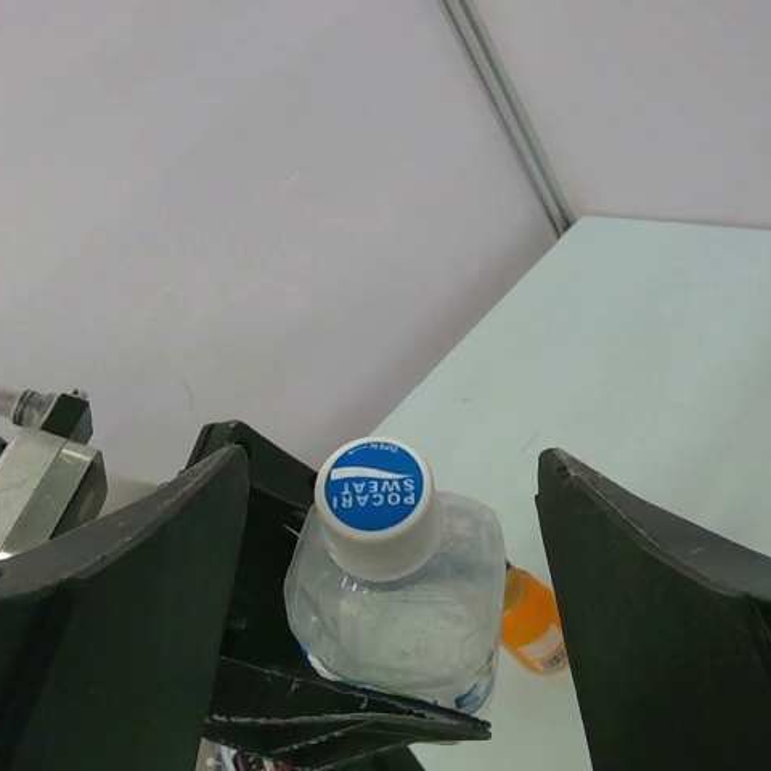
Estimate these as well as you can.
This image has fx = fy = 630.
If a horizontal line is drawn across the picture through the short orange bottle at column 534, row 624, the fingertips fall above it.
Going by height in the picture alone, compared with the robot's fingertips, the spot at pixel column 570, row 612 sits lower.
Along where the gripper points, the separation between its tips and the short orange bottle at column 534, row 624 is 0.087 m.
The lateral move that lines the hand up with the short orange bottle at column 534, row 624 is 0.110 m right.
